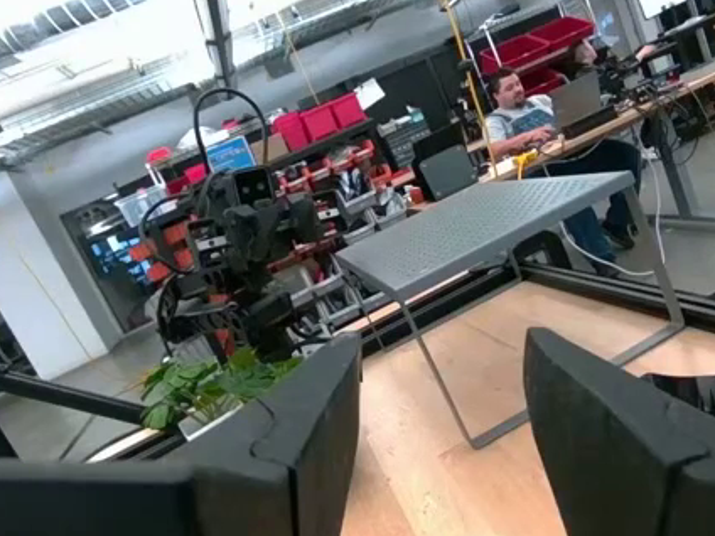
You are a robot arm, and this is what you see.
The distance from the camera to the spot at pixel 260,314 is 0.694 meters.
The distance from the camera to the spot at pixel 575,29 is 3.367 meters.
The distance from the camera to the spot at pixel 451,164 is 2.230 meters.
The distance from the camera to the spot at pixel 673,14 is 4.024 meters.
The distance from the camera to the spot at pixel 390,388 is 0.634 meters.
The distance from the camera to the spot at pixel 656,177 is 3.024 meters.
